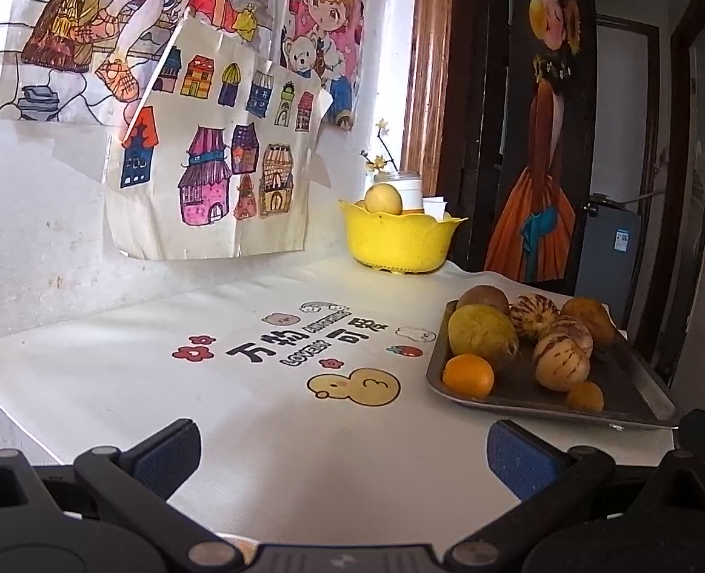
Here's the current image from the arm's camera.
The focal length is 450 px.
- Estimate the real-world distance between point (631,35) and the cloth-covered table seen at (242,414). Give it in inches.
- 115.7 in.
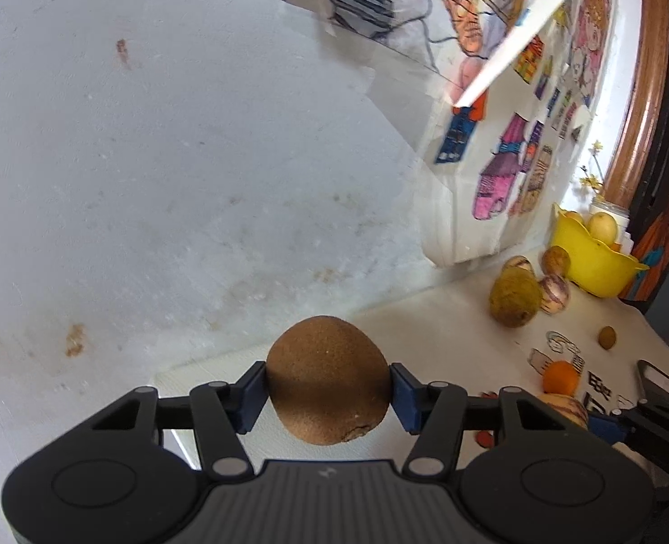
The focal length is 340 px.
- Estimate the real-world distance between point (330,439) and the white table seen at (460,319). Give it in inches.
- 7.6 in.
